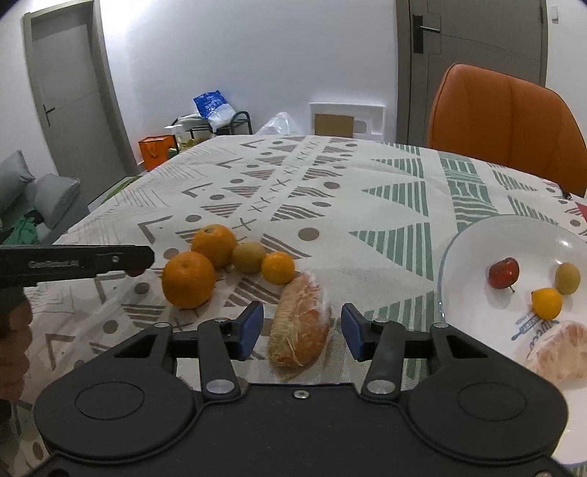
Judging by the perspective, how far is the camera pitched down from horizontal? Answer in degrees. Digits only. 40
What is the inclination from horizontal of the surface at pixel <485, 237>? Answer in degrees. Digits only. 40
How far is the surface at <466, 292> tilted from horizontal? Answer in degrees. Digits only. 43
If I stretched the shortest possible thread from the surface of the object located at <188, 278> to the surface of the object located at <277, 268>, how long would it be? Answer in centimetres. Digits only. 3
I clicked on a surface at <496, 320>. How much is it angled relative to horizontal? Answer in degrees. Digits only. 4
